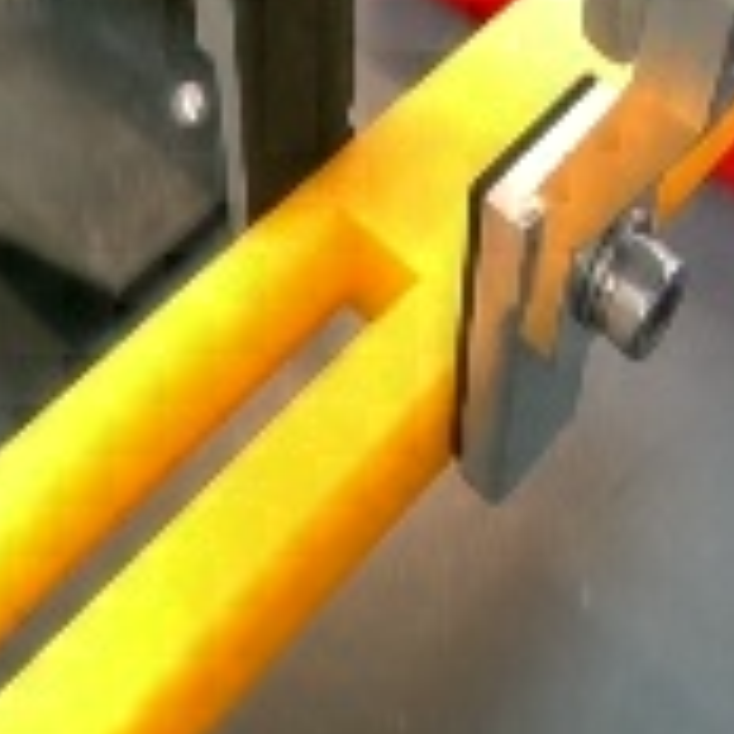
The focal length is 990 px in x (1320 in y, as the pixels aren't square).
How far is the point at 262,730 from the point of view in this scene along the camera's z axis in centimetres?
18.1

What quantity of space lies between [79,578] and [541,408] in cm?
10.9

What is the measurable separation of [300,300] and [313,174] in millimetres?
18

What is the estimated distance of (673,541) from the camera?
205 mm

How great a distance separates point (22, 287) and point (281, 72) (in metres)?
0.12

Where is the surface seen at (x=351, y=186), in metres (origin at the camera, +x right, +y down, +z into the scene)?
(-0.003, -0.021, 0.161)

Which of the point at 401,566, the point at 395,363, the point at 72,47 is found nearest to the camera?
the point at 395,363

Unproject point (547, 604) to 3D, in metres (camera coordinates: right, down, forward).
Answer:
(0.036, 0.036, 0.197)

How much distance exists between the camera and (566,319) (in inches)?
4.94

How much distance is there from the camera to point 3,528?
130 millimetres

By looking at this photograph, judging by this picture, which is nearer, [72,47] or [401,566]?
[401,566]

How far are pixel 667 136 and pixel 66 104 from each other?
195 millimetres

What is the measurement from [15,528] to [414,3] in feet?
0.71

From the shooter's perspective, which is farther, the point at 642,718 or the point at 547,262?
the point at 642,718

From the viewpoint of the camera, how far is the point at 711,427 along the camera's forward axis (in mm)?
222

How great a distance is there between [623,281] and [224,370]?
0.194ft

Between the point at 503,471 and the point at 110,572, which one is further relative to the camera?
the point at 110,572

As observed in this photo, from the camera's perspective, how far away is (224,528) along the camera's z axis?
0.13 metres

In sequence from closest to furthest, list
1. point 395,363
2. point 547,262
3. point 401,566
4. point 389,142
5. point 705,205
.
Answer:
point 547,262, point 395,363, point 389,142, point 401,566, point 705,205

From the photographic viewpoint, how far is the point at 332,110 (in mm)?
162

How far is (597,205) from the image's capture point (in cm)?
12.1

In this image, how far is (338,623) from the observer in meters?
0.19

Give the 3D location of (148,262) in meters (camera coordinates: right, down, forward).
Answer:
(-0.053, -0.019, 0.240)
